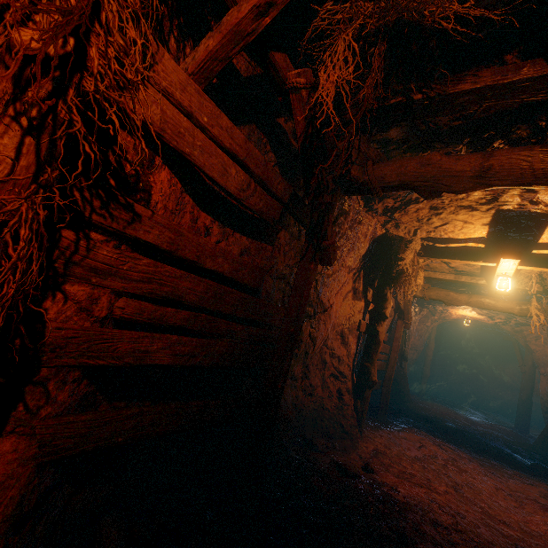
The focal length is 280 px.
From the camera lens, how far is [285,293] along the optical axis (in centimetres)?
381

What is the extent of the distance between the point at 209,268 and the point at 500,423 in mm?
18143

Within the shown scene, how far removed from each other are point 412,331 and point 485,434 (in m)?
4.56

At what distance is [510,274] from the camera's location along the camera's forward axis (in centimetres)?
573

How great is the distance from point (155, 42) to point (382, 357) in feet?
26.9

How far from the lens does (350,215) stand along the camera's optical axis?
525 cm

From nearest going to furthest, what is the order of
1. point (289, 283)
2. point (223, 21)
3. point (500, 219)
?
point (223, 21) < point (289, 283) < point (500, 219)

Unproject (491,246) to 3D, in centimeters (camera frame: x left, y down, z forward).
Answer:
(-451, -56, 586)

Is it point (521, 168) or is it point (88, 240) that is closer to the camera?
point (88, 240)

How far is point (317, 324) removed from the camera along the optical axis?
4691 millimetres

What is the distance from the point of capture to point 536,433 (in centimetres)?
1380

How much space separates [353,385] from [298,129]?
17.1ft

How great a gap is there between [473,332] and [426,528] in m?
19.1

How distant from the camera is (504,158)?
8.36ft

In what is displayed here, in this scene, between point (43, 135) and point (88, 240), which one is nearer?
point (43, 135)

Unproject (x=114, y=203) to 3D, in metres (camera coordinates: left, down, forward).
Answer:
(0.94, -0.42, 1.68)

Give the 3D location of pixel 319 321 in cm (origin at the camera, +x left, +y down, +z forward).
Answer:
(-77, 80, 475)

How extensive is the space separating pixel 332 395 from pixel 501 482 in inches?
150

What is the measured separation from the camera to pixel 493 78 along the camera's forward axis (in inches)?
89.3

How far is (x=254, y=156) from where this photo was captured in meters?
2.59

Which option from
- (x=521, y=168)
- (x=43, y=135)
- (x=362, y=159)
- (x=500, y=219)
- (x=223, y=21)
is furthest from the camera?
(x=500, y=219)

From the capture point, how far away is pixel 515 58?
7.84 ft

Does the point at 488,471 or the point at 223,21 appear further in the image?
the point at 488,471
